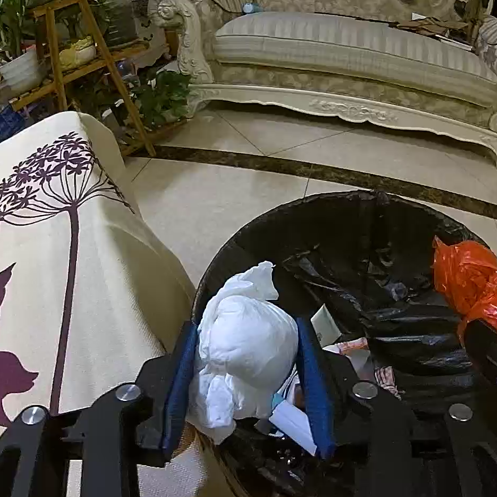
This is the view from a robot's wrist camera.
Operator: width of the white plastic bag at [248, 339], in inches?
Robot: 1.2
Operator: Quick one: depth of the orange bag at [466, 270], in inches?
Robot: 5.1
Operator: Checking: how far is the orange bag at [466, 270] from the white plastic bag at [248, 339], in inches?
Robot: 4.5
